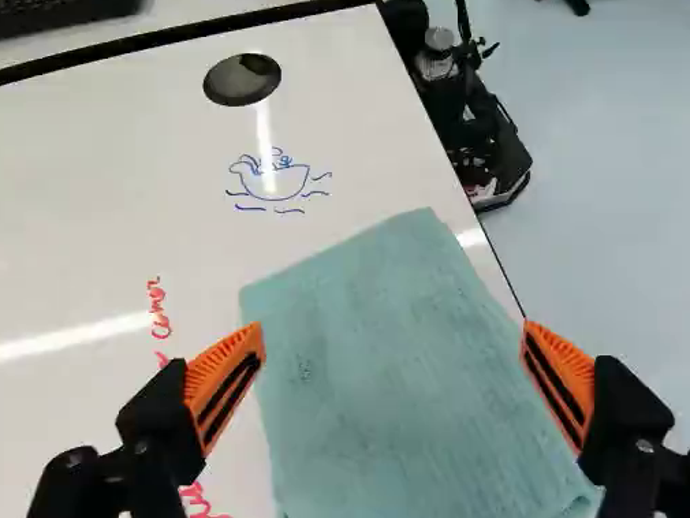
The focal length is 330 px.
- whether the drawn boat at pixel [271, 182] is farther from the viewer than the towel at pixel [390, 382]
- Yes
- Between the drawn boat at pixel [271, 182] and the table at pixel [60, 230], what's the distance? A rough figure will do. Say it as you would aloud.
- Twenty centimetres
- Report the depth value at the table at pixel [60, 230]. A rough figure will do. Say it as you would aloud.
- Thirty-three centimetres
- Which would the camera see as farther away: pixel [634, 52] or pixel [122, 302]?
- Pixel [634, 52]
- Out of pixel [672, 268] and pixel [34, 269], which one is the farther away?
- Pixel [672, 268]
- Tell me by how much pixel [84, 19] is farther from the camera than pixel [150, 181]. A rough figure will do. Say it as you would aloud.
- Twelve centimetres
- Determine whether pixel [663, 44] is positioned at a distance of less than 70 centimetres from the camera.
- No
